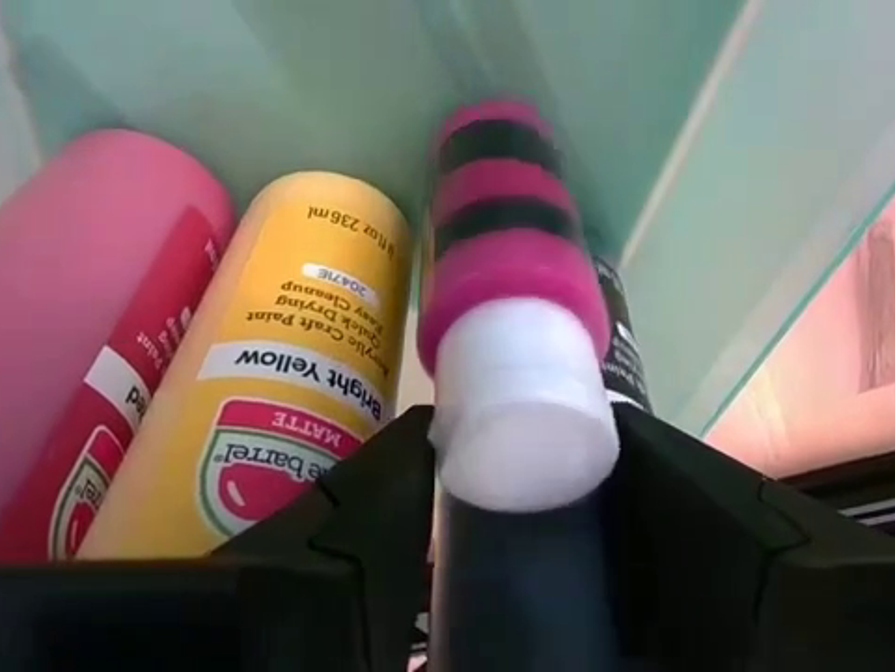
Operator: In the wrist cam view, is the large yellow bottle @ x=256, y=404 up or down from where the gripper points, and by how much?
Robot: Up by 0.7 cm
Operator: How far off is the large pink-red bottle @ x=43, y=355 from the hand's fingertips?
Robot: 8.9 cm
Operator: Tell me the up/down offset of the small pink bottle @ x=509, y=280 relative to the end effector's line of sight in the wrist image.
Robot: Up by 3.0 cm
Operator: Report the depth value at the small pink bottle @ x=509, y=280.
Robot: 9.6 cm
Operator: How far must the arm move sideways so the gripper is aligned with the small pink bottle @ x=509, y=280?
Robot: Left by 0.5 cm
Operator: Determine the left-right offset of the large yellow bottle @ x=256, y=404 from the fingertips.
Robot: Left by 4.9 cm
